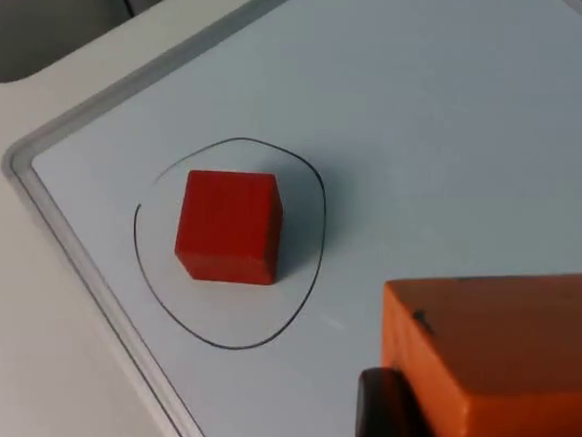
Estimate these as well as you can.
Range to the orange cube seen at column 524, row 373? ~8.7 centimeters.
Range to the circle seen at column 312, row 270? ~40.0 centimeters.
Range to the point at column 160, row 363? ~38.5 centimeters.
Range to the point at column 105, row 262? ~41.5 centimeters.
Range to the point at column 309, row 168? ~43.0 centimeters.
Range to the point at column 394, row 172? ~42.4 centimeters.
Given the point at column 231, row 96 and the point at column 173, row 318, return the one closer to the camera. The point at column 173, row 318.
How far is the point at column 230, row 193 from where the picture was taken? ~36.2 centimeters.
